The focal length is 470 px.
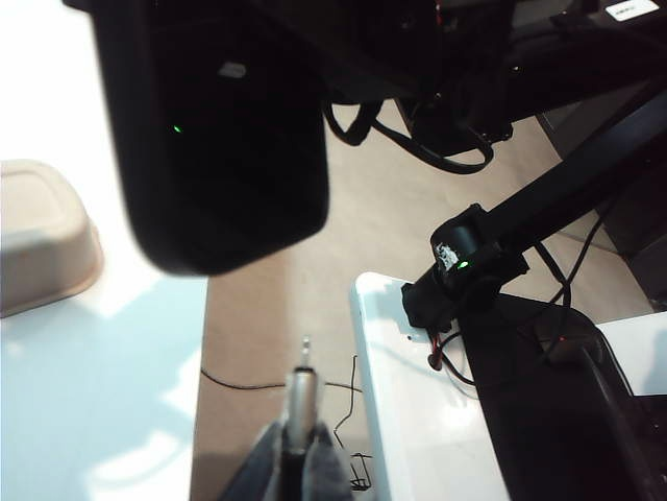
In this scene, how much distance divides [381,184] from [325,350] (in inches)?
41.78

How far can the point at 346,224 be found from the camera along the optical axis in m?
1.962

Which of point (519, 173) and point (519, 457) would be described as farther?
point (519, 173)

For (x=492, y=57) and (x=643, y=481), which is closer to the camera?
(x=492, y=57)

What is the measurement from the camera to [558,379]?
588mm

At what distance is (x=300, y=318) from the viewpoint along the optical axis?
59.97 inches

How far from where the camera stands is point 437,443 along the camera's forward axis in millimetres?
461

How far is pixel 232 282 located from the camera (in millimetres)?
1480

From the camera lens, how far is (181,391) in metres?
0.364

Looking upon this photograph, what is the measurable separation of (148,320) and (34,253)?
0.324 feet

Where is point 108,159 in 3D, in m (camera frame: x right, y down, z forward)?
(-0.230, -0.091, 0.468)

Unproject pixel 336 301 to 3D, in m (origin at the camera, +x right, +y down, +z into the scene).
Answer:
(-0.022, 0.173, 1.653)

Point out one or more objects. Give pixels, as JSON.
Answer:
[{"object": "phone", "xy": [218, 135]}]

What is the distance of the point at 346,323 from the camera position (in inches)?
63.60

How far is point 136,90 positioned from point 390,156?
2.527 m

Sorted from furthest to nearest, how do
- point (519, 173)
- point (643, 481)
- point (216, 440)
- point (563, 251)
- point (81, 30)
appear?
1. point (519, 173)
2. point (563, 251)
3. point (216, 440)
4. point (81, 30)
5. point (643, 481)

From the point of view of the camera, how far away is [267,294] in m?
1.518

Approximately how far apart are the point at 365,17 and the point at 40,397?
1.038 feet
